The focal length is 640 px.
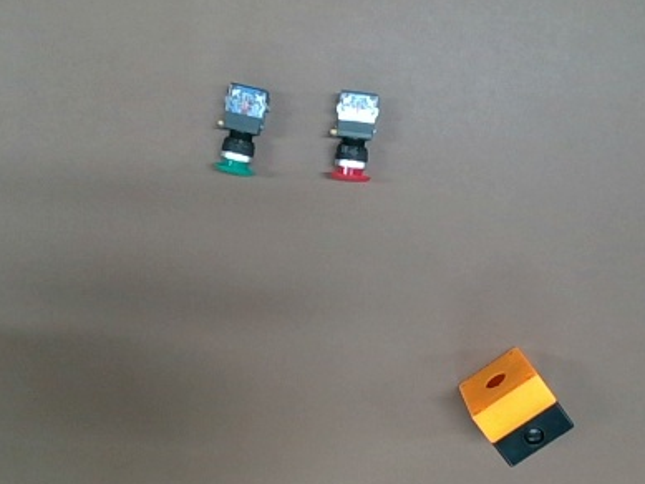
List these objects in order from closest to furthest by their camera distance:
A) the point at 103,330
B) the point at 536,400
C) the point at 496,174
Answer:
1. the point at 536,400
2. the point at 496,174
3. the point at 103,330

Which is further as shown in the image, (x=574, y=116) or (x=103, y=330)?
(x=103, y=330)

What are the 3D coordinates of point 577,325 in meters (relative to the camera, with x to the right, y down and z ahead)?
(0.256, 0.084, 0.632)

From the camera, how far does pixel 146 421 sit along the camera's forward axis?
66.6cm

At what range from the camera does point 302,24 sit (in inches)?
23.18

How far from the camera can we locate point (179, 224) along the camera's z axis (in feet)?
2.052

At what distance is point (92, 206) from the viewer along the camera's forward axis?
625mm

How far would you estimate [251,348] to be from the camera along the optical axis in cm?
64.8

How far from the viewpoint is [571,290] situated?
0.626 meters

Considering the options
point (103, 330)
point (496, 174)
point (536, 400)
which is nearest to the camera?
point (536, 400)

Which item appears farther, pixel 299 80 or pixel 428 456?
pixel 428 456

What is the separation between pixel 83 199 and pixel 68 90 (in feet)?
0.332

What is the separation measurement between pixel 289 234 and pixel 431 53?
0.212 m

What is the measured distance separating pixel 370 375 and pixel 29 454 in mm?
376

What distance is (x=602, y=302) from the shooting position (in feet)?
2.056

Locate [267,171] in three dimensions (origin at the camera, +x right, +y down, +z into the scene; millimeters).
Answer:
(-51, -66, 614)

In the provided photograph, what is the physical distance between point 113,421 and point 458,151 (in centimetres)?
44.6

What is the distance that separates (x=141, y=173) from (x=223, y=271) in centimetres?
12.0

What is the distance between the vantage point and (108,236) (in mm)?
630

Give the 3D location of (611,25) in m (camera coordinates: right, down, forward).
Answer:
(0.258, -0.193, 0.579)

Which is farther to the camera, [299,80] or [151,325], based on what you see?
[151,325]

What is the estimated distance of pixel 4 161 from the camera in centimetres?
61.9

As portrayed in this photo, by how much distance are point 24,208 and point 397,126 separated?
366mm
